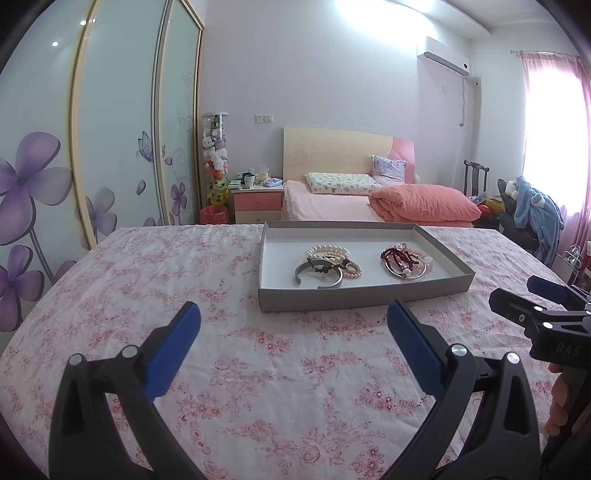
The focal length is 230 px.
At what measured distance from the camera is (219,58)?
5.412 ft

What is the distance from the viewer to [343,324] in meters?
0.244

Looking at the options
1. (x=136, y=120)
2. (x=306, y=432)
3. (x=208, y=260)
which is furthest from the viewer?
(x=136, y=120)

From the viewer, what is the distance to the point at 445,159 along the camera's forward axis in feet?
7.713

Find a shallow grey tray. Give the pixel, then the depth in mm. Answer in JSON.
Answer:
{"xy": [355, 294], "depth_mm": 254}

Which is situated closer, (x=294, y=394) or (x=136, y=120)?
(x=294, y=394)

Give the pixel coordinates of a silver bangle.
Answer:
(406,276)

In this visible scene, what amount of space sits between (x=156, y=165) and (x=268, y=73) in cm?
144.2

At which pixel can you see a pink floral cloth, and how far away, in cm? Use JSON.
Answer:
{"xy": [148, 281], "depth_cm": 29.1}

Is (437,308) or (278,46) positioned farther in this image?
(278,46)

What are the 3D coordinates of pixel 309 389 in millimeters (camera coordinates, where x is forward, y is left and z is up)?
(169, -13, -130)

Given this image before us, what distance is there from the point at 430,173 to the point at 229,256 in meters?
2.873

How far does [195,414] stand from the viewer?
13.4 centimetres

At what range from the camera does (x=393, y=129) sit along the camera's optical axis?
2150mm

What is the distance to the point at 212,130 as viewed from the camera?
183.1cm

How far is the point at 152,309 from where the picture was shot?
0.240m

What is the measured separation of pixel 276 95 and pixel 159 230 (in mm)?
2036

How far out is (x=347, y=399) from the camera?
0.519ft

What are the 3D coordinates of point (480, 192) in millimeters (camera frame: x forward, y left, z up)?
(2067, -2293, 601)

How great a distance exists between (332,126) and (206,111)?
1292mm

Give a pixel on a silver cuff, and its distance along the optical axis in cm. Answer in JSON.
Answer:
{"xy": [314, 271], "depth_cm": 33.9}
